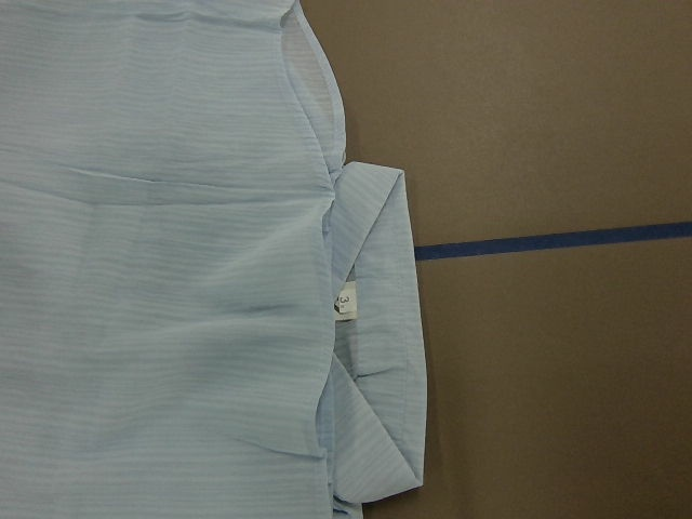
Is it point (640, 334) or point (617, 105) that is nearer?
point (640, 334)

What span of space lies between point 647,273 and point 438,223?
0.133 m

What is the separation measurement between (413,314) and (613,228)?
142 mm

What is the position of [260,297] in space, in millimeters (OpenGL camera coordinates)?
(-58, -26, -330)

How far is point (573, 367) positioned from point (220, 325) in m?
0.222

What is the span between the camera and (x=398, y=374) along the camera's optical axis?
308 mm

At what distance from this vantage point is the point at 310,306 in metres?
0.324

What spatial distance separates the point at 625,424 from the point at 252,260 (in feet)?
0.821

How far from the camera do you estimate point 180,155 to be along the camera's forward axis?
0.372m

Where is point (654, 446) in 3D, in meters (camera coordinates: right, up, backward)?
(0.176, -0.108, -0.285)

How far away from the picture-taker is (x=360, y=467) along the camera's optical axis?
0.296 m

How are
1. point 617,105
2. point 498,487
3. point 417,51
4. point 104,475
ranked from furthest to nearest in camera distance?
1. point 417,51
2. point 617,105
3. point 104,475
4. point 498,487

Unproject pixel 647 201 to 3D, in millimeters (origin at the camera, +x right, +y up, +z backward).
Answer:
(196, 37, -327)

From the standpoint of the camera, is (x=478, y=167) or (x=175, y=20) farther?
(x=175, y=20)

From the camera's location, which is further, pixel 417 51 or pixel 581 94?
pixel 417 51

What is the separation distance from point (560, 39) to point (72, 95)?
38.0 cm

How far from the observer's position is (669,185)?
1.078 feet

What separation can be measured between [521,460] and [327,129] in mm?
253

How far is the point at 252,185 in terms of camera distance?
0.359m

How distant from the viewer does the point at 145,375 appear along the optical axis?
32.3 cm

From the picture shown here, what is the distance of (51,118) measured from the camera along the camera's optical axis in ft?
1.300

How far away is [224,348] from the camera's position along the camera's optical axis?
1.054ft

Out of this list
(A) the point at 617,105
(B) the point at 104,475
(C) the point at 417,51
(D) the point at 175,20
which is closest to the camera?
(B) the point at 104,475
